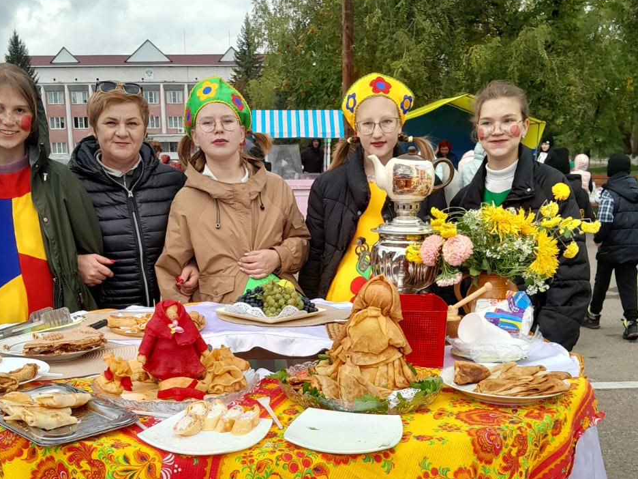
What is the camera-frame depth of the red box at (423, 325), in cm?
231.2
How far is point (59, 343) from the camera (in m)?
2.482
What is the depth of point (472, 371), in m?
2.098
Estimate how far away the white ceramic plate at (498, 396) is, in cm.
195.2
